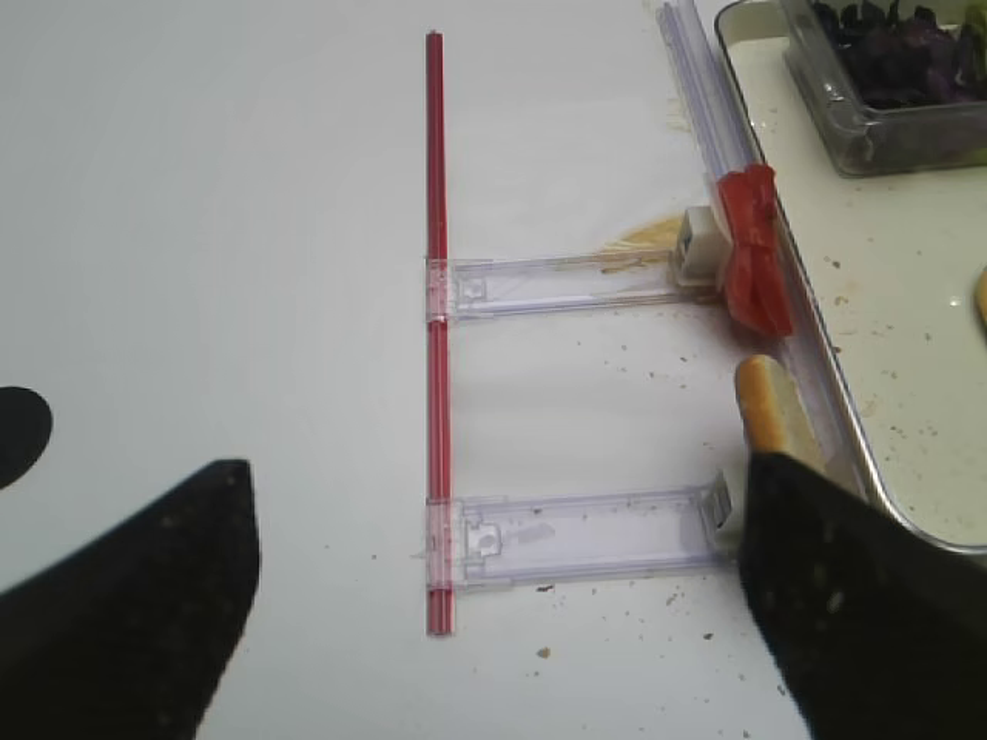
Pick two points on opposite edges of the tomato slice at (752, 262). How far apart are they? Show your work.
Physical size ≈ 8.0 cm
Opposite edges: (741, 173), (762, 333)
Size in pixels = sqrt((762 - 741)^2 + (333 - 173)^2) = 161 px
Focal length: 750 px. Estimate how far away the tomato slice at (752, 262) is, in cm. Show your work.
Distance from the camera = focal length * physical size / size in pixels = 750 * 8.0 / 161 = 37.3 cm
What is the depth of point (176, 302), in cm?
41.7
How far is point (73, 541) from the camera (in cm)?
34.5
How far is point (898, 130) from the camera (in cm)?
41.4
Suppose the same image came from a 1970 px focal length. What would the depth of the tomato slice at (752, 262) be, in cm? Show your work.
Distance from the camera = focal length * physical size / size in pixels = 1970 * 8.0 / 161 = 97.9 cm
